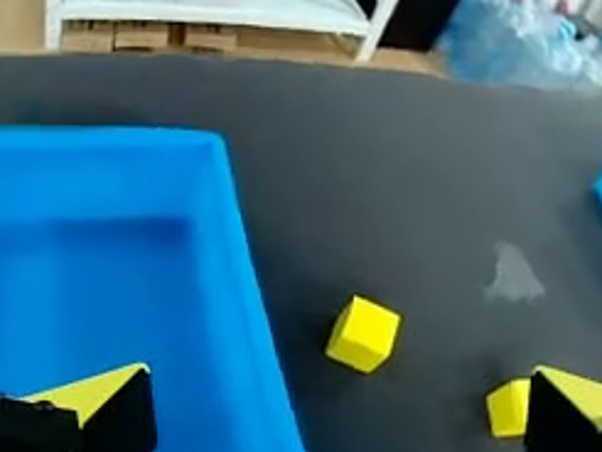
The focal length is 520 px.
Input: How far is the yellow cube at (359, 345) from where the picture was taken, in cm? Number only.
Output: 28.3
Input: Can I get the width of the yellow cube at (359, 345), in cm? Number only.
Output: 3.6
